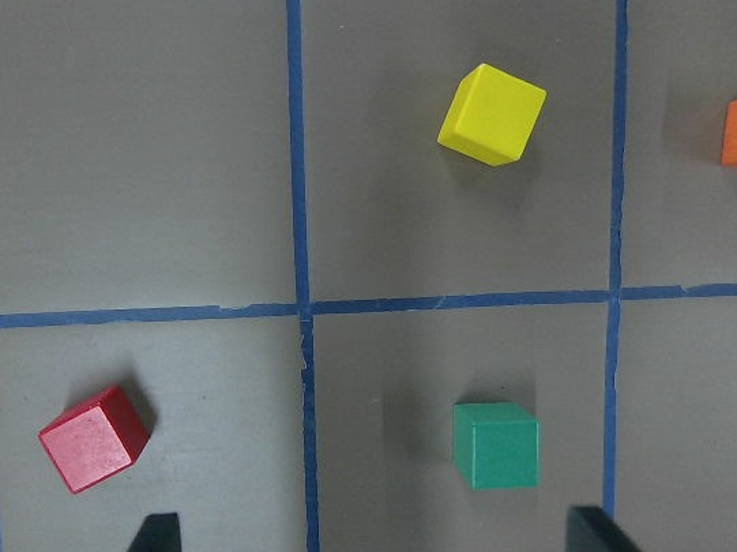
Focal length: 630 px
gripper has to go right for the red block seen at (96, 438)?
No

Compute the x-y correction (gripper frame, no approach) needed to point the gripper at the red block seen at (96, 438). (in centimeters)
Left by 16.3 centimetres, down by 6.6 centimetres

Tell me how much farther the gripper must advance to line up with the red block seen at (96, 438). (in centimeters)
Around 25.3 centimetres

